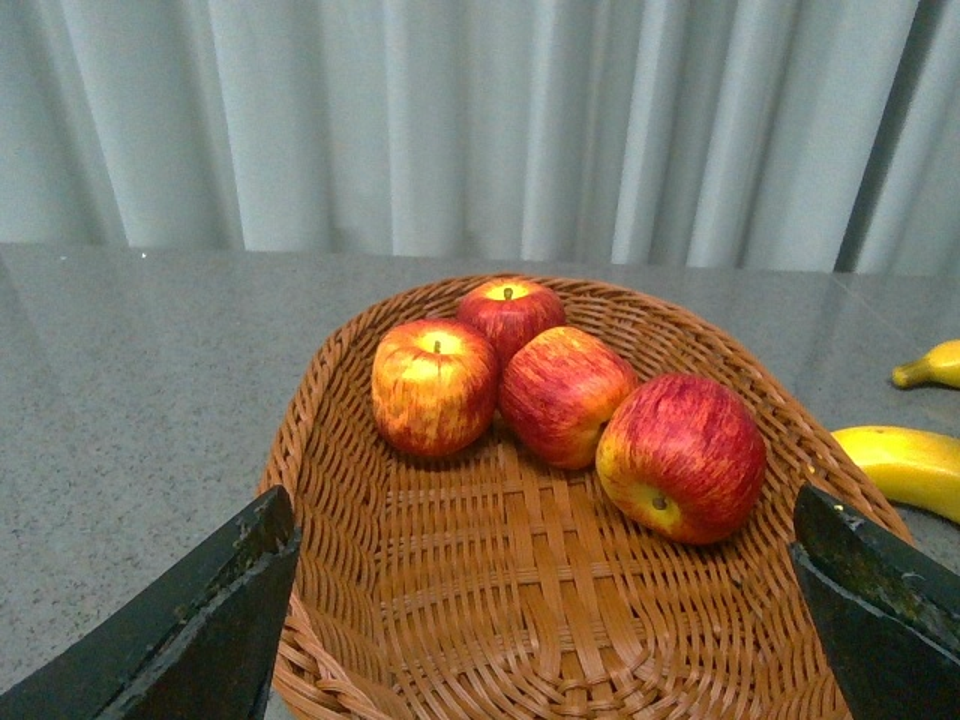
How far is the yellow banana @ x=911, y=464 from where the fingertips are? A rough figure will do. Don't use digits. thirty-two centimetres
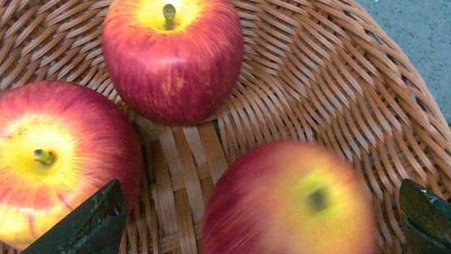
How far is the brown woven wicker basket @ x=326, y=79 from where the fingertips are? A rough figure will do. Don't use digits. eleven centimetres
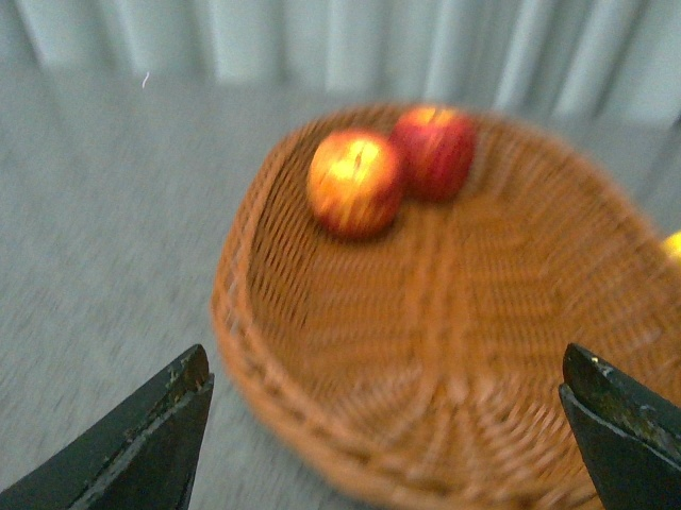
How far is the brown woven wicker basket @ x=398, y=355 from where the fingertips are? A rough figure will do. Don't use digits. fourteen centimetres
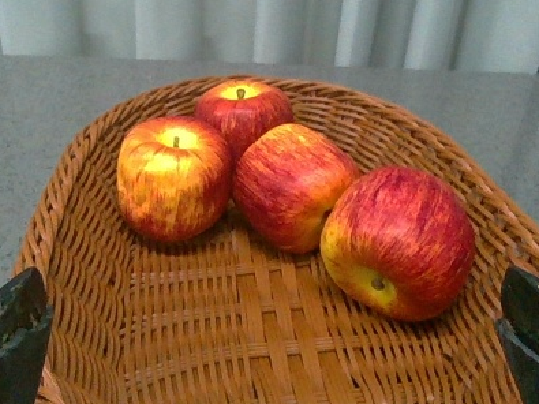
How far is the brown woven wicker basket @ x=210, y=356 from where the fingertips are? A rough figure will do. Don't use digits. seventeen centimetres
